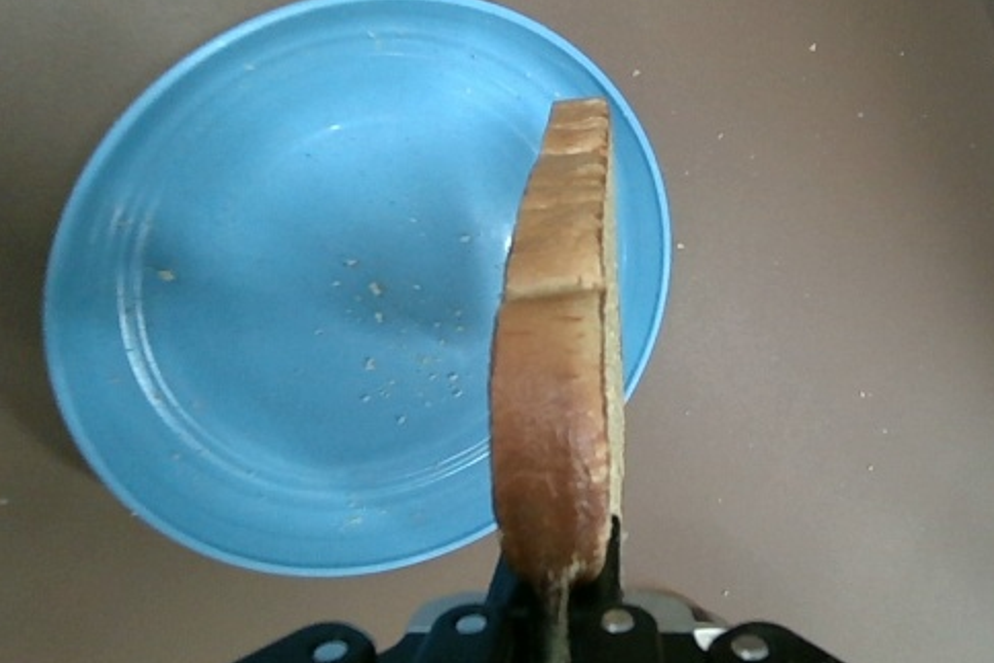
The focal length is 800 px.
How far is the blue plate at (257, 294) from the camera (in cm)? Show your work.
Physical size ≈ 19.3 cm
Edge pixels: (121, 501), (582, 54)
Size in pixels = √((582 - 121)² + (501 - 54)²) = 642 px
Depth = focal length × physical size / size in pixels = 800 × 19.3 / 642 = 24.0 cm
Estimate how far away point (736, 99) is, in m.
0.335
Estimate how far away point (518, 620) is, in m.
0.125
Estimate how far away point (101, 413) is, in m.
0.226
